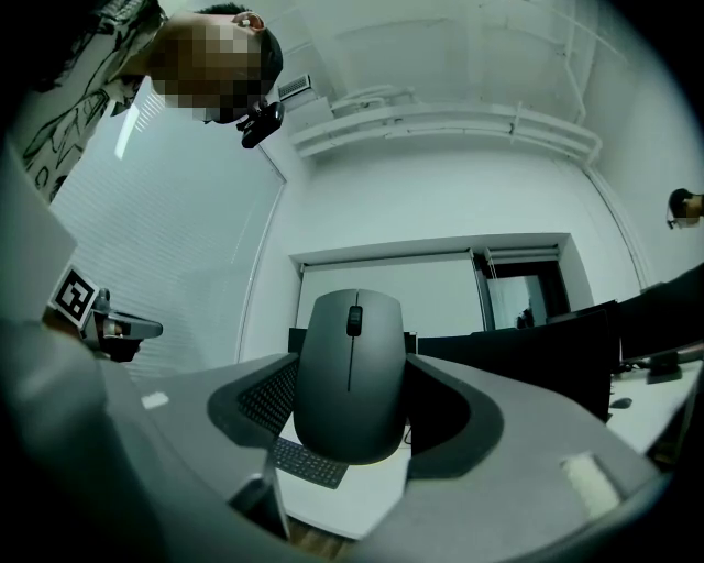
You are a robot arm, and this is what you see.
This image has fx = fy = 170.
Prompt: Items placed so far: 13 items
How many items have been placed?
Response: 13 items

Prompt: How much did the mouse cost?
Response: I can't tell the mouse's price from the photo.

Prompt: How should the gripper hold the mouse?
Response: Grip it gently by its sides, without squeezing hard or pressing the buttons.

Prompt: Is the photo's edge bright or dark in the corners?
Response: Dark

Prompt: Looking at this photo, what's the depth of the mouse at x=352, y=374?
Response: about 8.9 cm

